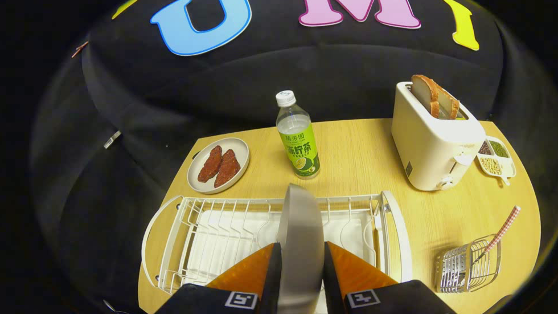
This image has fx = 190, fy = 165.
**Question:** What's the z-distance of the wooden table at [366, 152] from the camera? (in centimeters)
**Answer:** 42.6

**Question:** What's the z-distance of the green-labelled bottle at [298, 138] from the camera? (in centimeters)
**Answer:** 31.2

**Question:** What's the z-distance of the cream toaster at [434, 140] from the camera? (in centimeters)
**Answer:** 22.7

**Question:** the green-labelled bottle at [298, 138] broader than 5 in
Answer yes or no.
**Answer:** no

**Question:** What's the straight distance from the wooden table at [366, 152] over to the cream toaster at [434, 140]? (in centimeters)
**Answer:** 20.4

